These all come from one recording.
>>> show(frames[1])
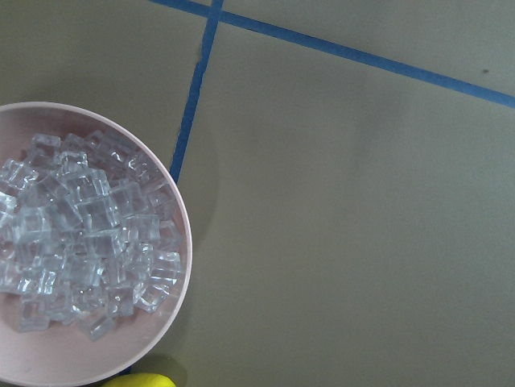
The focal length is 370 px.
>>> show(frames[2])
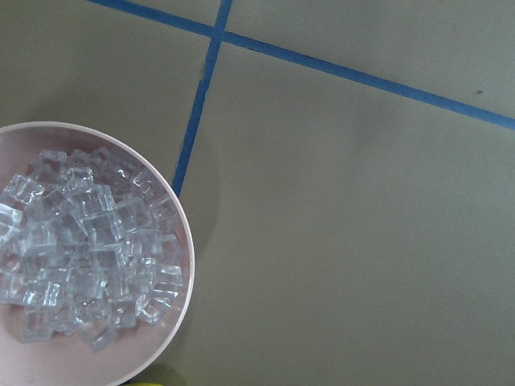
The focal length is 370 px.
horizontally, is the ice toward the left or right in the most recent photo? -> left
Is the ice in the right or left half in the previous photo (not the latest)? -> left
